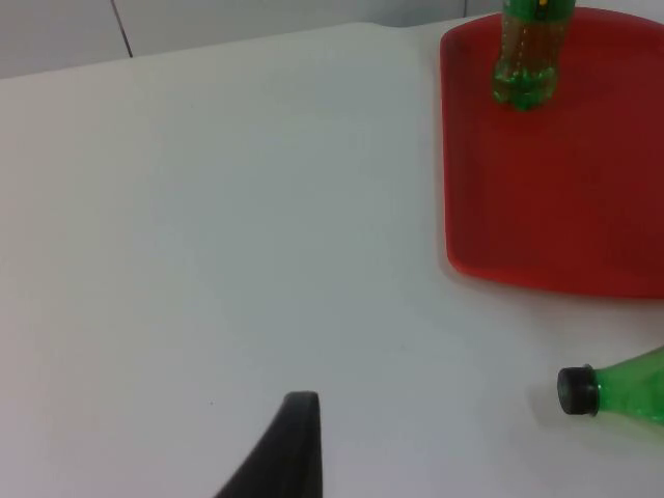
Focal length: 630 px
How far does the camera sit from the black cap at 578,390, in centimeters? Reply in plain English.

The z-distance from the camera to the black cap at 578,390 is 39.5 centimeters.

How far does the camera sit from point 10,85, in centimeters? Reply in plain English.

The z-distance from the camera to point 10,85 is 69.4 centimeters.

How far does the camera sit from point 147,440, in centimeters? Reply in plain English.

The z-distance from the camera to point 147,440 is 42.4 centimeters.

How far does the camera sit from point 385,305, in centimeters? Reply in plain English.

The z-distance from the camera to point 385,305 is 48.3 centimeters.

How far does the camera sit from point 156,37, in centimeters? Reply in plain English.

The z-distance from the camera to point 156,37 is 70.5 centimeters.

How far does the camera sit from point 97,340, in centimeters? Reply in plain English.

The z-distance from the camera to point 97,340 is 47.6 centimeters.

